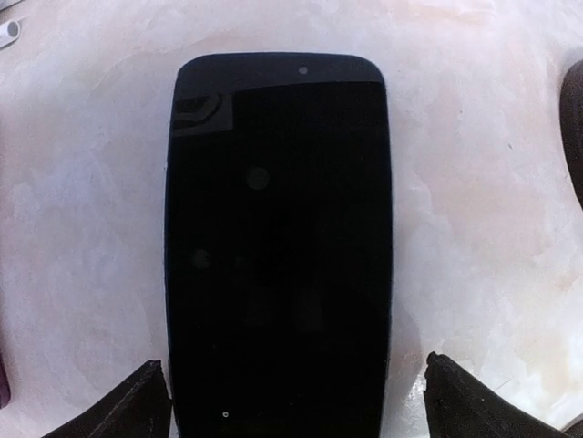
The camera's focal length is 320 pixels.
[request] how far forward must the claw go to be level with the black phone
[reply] roughly 0.019 meters
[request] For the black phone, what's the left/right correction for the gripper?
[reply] 0.005 meters to the left
